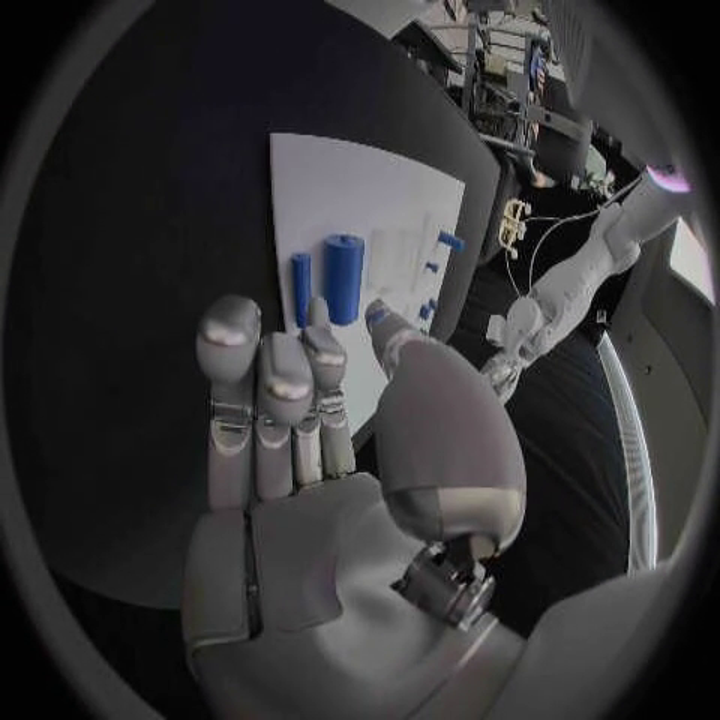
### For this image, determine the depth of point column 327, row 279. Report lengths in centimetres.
From the lens, point column 327, row 279 is about 16.5 cm away.

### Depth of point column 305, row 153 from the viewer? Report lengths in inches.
Seen from the camera, point column 305, row 153 lies at a depth of 4.3 in.

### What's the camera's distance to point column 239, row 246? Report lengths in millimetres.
Relative to the camera, point column 239, row 246 sits at a depth of 115 mm.

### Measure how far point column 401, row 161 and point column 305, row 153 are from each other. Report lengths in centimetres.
distance from point column 401, row 161 to point column 305, row 153 is roughly 11.8 cm

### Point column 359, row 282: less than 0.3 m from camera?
yep

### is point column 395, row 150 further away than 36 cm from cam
nope

